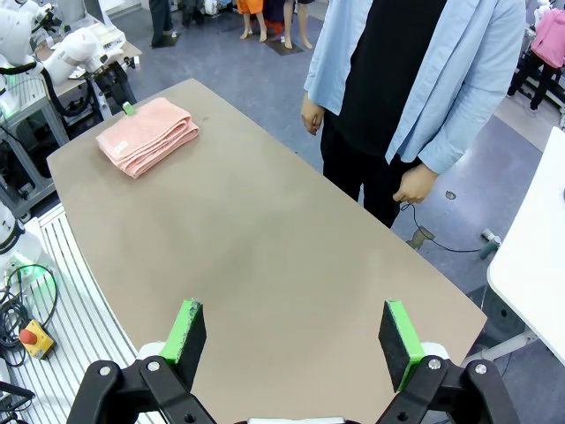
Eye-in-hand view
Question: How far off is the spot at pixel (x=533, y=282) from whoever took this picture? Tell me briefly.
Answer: Roughly 65.7 centimeters from the viewpoint.

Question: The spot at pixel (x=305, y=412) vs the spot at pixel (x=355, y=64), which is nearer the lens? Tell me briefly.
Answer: The spot at pixel (x=305, y=412), it seems.

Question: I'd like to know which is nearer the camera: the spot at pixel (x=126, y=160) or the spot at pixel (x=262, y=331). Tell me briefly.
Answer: Looks like the spot at pixel (x=262, y=331).

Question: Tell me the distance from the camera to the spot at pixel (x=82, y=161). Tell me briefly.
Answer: Roughly 81.1 centimeters from the viewpoint.

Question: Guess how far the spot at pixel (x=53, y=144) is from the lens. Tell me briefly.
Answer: About 187.0 centimeters from the camera.

